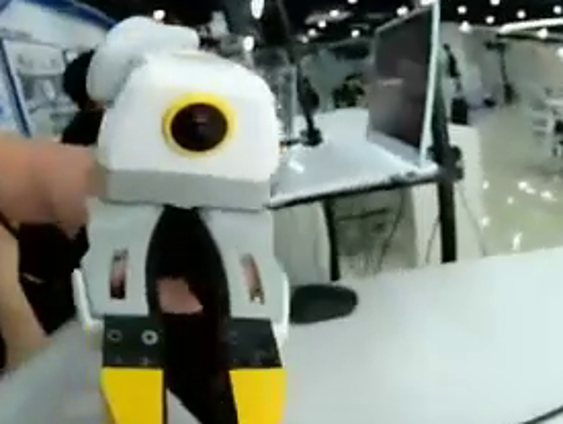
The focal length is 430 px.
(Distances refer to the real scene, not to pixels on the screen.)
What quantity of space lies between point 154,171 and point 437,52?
20.11 inches

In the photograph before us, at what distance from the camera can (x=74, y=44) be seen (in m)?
2.87

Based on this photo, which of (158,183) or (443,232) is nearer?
(158,183)

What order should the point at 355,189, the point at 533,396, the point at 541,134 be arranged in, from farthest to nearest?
1. the point at 541,134
2. the point at 355,189
3. the point at 533,396

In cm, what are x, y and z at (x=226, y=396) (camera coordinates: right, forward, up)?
(-1.8, 13.5, -6.1)

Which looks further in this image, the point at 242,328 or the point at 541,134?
the point at 541,134

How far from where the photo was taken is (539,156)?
4.32m

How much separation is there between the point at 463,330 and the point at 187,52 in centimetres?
43.6

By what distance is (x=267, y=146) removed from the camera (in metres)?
0.18

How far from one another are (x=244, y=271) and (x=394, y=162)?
54.0 centimetres

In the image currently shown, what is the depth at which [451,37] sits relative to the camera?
513.7 centimetres

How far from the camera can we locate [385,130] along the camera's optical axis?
776mm

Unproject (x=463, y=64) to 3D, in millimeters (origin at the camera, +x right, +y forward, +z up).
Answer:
(2444, 5184, 2049)

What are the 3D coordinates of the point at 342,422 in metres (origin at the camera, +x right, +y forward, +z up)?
(0.062, 0.359, -0.186)

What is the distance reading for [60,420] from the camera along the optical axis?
24.1 centimetres

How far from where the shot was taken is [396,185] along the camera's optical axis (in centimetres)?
59.9

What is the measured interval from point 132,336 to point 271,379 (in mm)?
50

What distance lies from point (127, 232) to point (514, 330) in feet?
1.52

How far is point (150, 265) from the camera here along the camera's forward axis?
167mm

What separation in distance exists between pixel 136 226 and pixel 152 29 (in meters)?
0.09

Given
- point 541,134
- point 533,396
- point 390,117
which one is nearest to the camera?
point 533,396

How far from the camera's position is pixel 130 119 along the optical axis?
0.15 meters

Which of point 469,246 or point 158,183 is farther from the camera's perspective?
point 469,246
